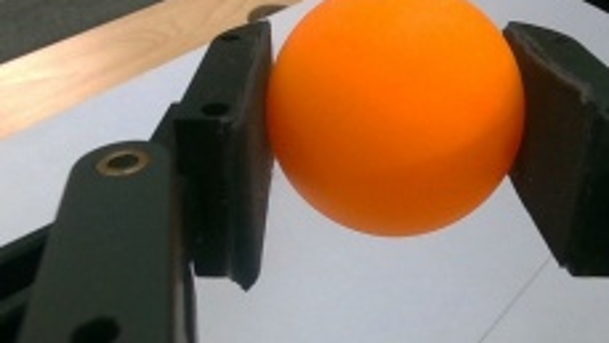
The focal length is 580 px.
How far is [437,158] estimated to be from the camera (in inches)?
3.49

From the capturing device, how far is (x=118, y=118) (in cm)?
40.7

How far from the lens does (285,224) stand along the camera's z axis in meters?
0.357

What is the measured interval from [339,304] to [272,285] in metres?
0.038

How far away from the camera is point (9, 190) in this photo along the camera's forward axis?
14.35 inches

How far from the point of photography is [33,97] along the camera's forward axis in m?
0.452

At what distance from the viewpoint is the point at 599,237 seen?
0.083 m

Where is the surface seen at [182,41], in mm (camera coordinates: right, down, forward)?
(-106, -115, 508)

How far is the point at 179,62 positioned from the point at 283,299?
21.6cm

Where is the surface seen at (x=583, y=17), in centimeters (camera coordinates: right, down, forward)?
(27.5, -15.1, 53.5)

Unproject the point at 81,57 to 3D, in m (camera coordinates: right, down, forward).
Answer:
(-0.184, -0.096, 0.486)

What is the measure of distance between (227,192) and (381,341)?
9.89 inches

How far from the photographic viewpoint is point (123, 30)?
1.681 feet

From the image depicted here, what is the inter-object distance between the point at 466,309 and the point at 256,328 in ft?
0.384

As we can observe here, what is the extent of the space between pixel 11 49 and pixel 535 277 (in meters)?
1.503

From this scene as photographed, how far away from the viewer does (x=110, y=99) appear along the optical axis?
42.1 cm

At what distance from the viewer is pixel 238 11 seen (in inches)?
21.27
